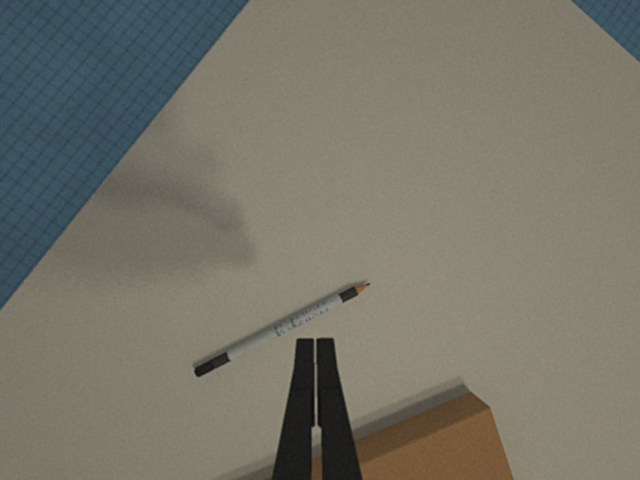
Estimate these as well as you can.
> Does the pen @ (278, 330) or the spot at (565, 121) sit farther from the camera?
spot at (565, 121)
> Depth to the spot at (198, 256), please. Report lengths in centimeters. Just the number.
21.6
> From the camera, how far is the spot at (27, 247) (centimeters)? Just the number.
90.5
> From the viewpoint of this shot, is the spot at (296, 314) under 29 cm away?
yes
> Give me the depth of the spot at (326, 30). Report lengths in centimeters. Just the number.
22.8
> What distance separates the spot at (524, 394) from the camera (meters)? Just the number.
0.244
